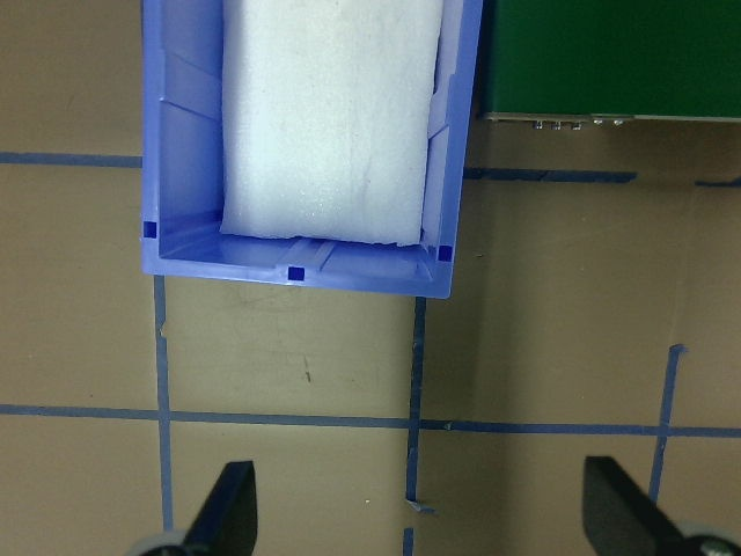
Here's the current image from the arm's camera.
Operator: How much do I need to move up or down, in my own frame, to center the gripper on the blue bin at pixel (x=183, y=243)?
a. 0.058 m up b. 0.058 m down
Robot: a. 0.058 m up
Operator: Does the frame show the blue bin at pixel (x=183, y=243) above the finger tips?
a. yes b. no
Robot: a. yes
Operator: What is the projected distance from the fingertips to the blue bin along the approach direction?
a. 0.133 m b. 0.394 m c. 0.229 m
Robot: c. 0.229 m
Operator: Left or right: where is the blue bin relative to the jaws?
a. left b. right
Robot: a. left
